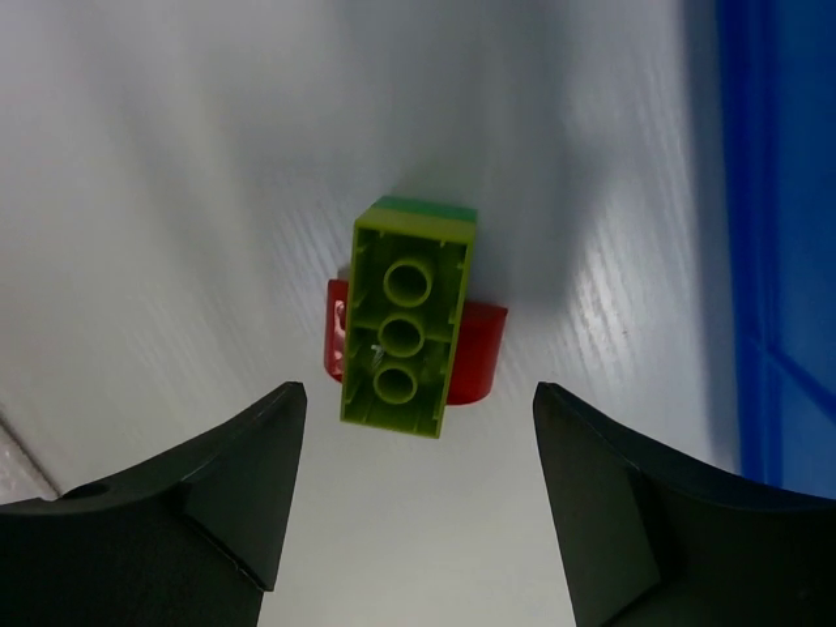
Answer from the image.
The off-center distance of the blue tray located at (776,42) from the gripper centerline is 86 mm to the right.
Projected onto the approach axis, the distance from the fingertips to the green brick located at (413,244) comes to 26 mm.
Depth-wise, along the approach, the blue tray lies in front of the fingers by 46 mm.
